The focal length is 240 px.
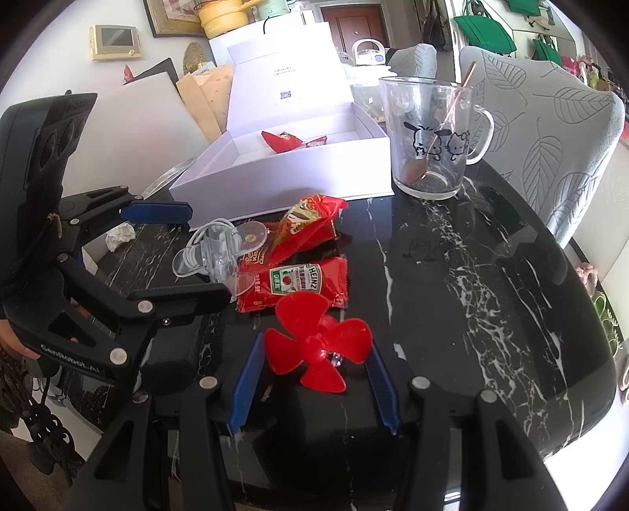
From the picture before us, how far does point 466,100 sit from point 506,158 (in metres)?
0.313

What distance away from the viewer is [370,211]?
206 millimetres

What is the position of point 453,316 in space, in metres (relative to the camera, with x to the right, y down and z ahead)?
(0.085, 0.027, 0.126)

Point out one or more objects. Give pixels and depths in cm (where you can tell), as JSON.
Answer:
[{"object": "red plastic propeller", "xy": [318, 345], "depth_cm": 10.6}, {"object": "grey leaf-pattern chair", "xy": [550, 130]}]

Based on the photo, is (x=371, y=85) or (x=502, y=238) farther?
(x=371, y=85)

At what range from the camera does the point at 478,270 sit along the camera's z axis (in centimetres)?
14.2

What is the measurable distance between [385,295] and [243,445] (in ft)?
0.405

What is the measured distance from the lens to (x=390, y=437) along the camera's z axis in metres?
0.093

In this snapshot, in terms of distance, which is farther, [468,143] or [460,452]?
[468,143]

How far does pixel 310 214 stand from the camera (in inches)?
6.76

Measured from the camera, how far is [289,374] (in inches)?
4.97

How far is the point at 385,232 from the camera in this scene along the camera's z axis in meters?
0.185

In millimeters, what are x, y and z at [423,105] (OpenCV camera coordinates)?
(80, -121, 131)

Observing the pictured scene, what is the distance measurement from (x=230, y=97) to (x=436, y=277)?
1.555ft

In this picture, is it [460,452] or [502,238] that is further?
[502,238]

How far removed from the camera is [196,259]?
202mm

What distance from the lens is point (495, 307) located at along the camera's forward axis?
0.397 feet

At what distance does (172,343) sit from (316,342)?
0.120 m
